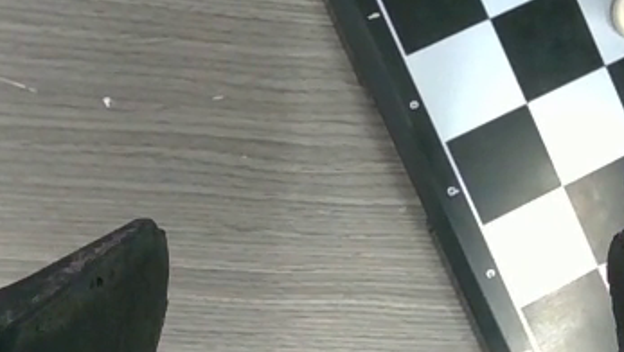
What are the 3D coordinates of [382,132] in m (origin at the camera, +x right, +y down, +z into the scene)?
(0.026, -0.016, 0.275)

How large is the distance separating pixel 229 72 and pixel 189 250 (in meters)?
0.062

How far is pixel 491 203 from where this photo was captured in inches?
10.27

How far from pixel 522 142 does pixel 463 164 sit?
0.072 feet

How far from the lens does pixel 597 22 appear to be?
0.850 ft

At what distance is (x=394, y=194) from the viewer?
0.905 ft

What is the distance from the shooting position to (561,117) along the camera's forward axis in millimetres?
260

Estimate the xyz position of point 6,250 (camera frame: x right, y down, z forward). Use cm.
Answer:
(-10.0, 2.4, 27.0)

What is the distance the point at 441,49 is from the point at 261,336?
0.384ft

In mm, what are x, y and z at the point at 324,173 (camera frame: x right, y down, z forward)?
(5, -1, 274)

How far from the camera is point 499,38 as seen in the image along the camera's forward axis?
25.8 centimetres

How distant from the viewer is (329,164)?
27.4cm

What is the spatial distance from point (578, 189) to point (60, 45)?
0.597 feet

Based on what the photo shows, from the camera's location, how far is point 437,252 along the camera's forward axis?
0.274 m

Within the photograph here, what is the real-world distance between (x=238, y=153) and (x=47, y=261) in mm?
72

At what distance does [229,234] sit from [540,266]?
108 millimetres

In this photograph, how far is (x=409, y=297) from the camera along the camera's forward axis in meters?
0.278

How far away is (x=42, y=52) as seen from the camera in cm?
26.7
